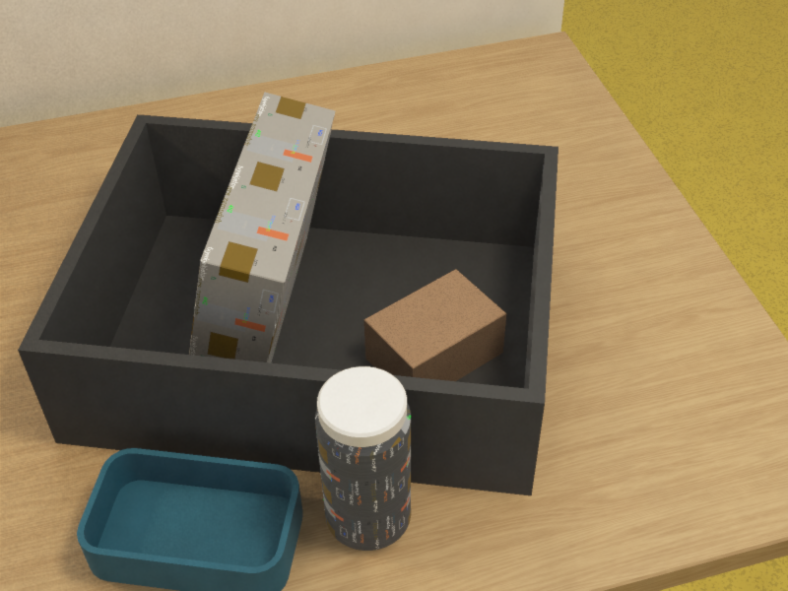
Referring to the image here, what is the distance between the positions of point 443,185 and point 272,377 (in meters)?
0.31

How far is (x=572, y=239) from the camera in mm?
1063

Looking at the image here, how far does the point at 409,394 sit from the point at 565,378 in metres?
0.21

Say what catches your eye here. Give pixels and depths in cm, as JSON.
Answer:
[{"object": "jar", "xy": [364, 457], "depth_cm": 72.8}, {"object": "tray", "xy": [191, 522], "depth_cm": 83.9}]

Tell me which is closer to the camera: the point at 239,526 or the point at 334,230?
the point at 239,526

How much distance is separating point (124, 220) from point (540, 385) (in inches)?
16.78

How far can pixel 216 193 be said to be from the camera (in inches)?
41.73

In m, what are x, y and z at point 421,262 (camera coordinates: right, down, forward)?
(0.026, -0.032, 1.039)

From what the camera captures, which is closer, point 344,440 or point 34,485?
point 344,440

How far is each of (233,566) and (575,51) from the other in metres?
0.79

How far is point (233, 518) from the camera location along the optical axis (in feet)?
2.76

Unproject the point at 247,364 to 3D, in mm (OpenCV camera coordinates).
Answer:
(-110, 52, 798)

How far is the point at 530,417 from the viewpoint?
78.3cm

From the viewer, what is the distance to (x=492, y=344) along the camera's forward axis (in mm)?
935

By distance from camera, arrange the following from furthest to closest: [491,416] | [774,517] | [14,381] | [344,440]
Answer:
[14,381], [774,517], [491,416], [344,440]

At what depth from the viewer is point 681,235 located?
3.494ft

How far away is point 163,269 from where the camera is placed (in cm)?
103.7

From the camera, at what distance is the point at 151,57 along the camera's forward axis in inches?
48.57
